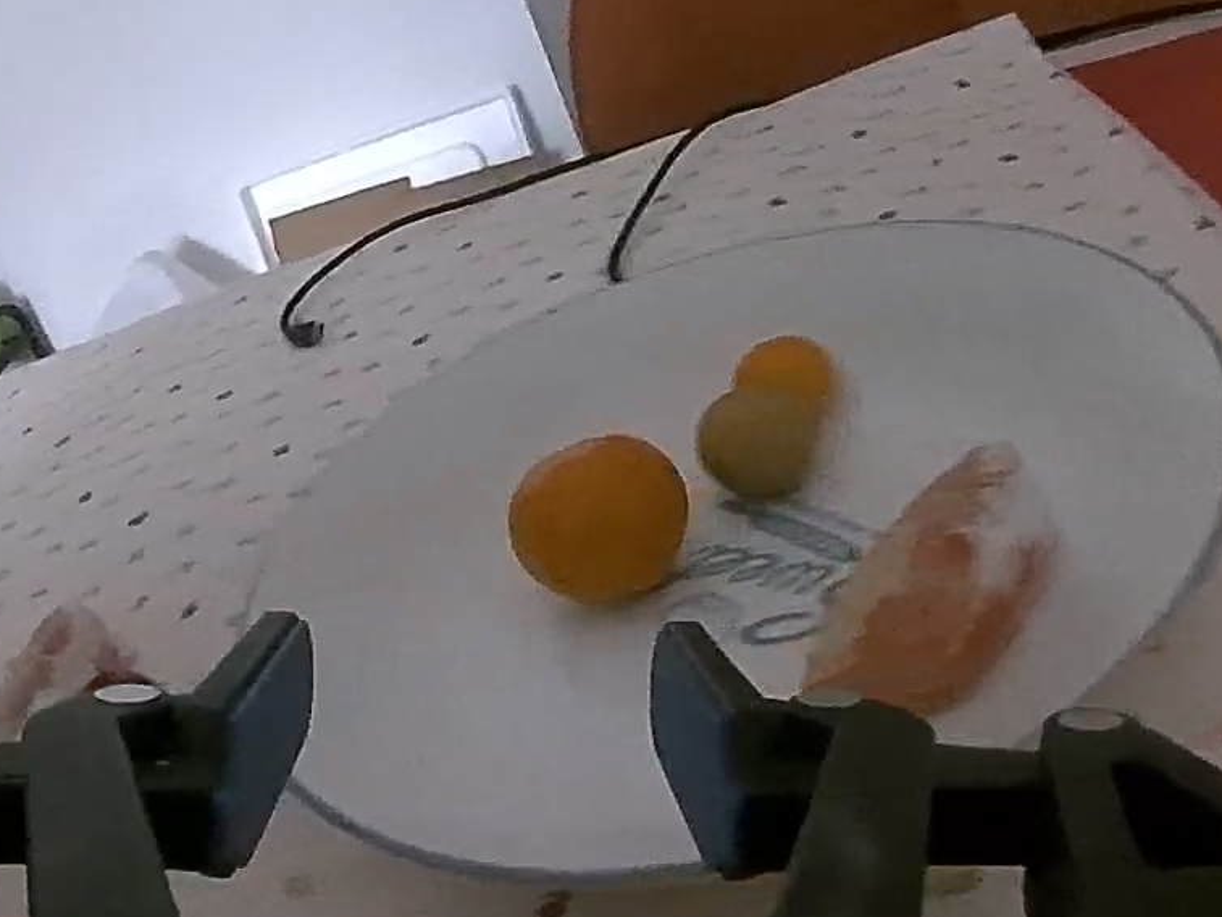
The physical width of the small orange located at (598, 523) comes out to 3.8 cm.
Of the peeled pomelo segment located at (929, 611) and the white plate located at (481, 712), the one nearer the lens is the peeled pomelo segment.
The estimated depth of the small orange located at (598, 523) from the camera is 24.8 cm.
